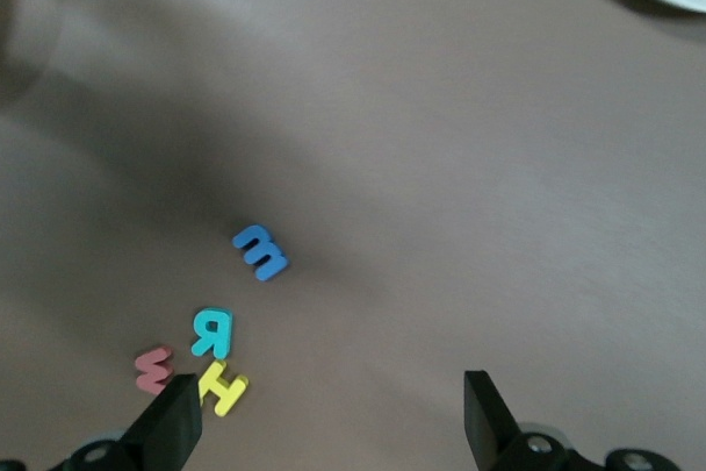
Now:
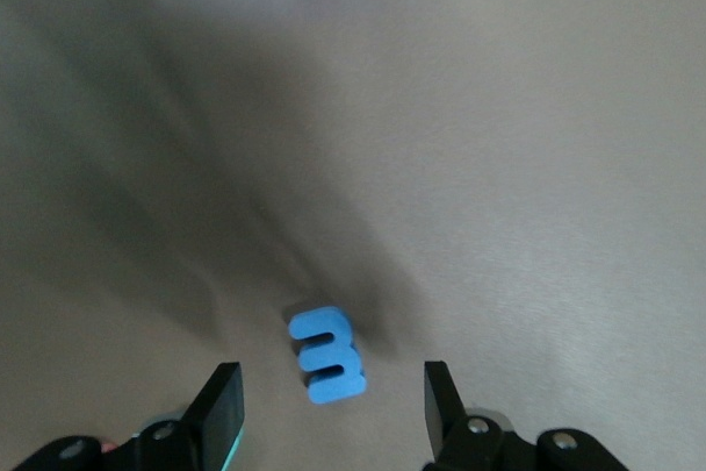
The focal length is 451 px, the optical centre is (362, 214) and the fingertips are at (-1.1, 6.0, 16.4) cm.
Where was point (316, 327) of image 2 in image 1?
[247, 237]
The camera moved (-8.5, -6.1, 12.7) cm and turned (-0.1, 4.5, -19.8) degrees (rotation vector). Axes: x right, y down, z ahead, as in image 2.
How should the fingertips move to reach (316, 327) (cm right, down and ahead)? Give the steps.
In image 1: (247, 237)
Lens distortion: small
Corrected for the turn = (247, 237) rotated by (0.1, -4.5, 19.8) degrees = (208, 189)
Parallax in y = 189 - 327 = -138 px
Pixels from centre = 189 - 214 = -25 px
Depth = (focal length * move down - pixels from centre * move ahead) / parallax = (451 * (-6.1) - (-25) * 12.7) / (-138) = (-2751.1 - (-317.5)) / (-138) = -2433.6 / (-138) = 17.6 cm
Right of the camera = (x - centre x) * depth / focal length = (316 - 362) * 17.6 / 451 = -1.8 cm
Down from the camera = (y - centre y) * depth / focal length = (327 - 214) * 17.6 / 451 = 4.4 cm
From the fingertips = (right, down, depth) - fingertips = (-1.8, 4.4, 17.6) - (-1.1, 6.0, 16.4) = (-0.7, -1.6, 1.2) cm
Between the fingers? maybe
